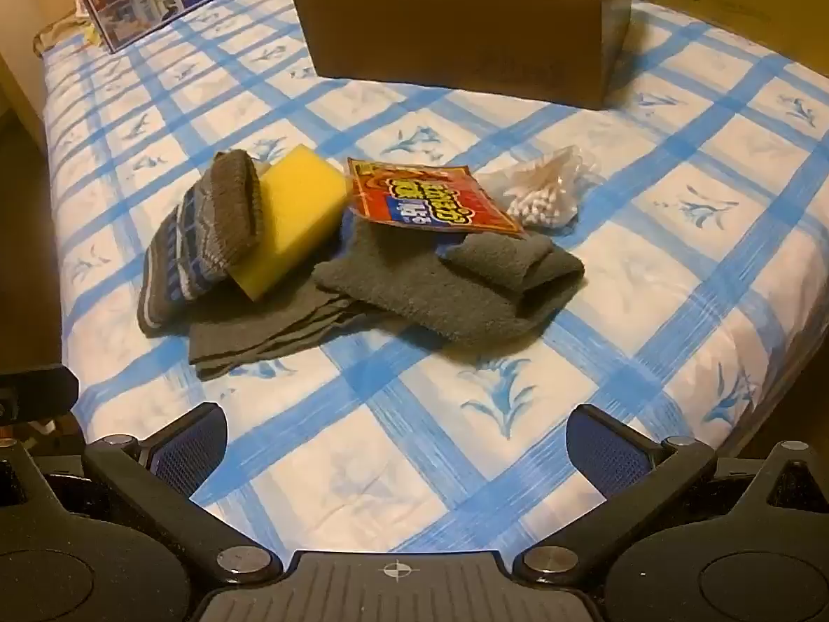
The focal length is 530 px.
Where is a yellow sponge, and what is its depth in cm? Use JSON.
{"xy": [297, 219], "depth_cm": 36.0}
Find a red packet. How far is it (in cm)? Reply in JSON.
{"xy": [433, 205], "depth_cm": 33.8}
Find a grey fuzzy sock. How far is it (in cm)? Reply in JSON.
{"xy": [454, 282], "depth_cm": 31.1}
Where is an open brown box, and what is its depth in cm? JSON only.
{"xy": [461, 30], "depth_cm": 46.5}
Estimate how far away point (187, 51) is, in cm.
79.2
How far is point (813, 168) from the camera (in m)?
0.356
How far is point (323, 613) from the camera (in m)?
0.048
